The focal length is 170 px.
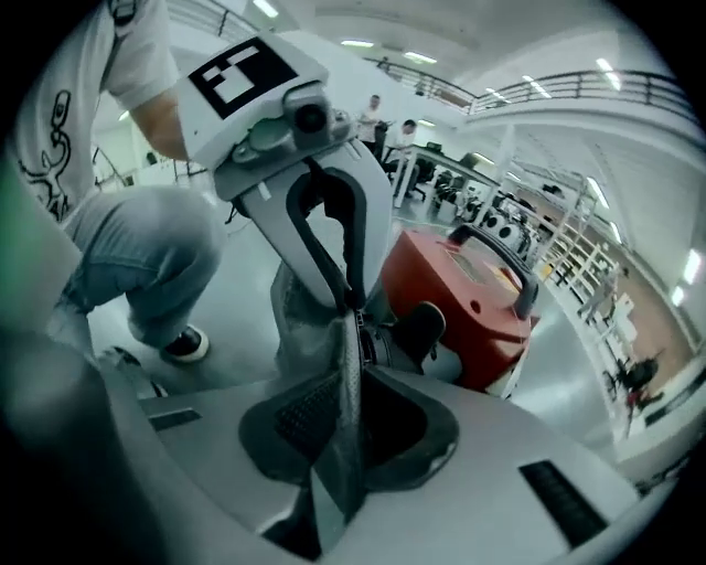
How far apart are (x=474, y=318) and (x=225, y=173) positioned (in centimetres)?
20.1

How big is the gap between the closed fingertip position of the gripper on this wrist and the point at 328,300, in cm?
4.2

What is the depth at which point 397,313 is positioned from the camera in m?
0.167

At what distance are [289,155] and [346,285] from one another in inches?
3.73

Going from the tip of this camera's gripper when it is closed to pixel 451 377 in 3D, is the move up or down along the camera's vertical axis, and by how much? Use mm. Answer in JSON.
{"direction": "down", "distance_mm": 33}

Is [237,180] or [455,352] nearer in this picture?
[237,180]

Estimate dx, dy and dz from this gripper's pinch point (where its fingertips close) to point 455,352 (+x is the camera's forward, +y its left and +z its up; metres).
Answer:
(0.019, -0.094, -0.008)

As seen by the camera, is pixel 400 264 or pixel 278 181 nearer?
pixel 278 181

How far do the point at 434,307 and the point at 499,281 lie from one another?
0.155 metres

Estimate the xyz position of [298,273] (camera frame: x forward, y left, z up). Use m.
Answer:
(0.100, 0.034, 0.006)

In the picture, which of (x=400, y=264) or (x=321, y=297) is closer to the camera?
(x=321, y=297)

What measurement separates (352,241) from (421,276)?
0.075 m

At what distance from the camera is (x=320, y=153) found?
0.095 metres

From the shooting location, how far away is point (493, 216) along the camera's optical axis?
1.694 metres

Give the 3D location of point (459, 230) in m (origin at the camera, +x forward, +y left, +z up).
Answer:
(0.208, -0.150, 0.074)

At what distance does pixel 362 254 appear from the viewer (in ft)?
0.343

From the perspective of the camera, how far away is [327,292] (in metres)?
0.102

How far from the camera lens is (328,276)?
0.102m

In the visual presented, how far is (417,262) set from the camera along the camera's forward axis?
149 mm

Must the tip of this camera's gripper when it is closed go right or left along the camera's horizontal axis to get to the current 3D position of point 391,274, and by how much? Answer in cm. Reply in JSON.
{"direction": "right", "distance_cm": 4.9}

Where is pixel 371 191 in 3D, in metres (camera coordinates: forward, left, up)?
(0.102, -0.011, 0.060)

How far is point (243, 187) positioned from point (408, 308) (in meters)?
0.164

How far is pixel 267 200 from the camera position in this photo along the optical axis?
93 mm

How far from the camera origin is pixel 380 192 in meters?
0.103

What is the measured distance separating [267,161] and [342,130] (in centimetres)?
5.3
